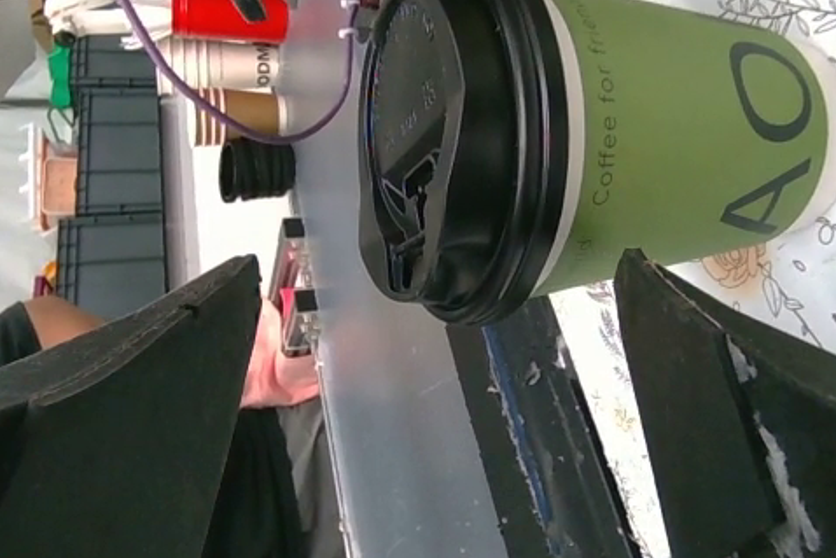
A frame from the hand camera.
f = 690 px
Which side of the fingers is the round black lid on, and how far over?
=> From here, 0.2 inches right.
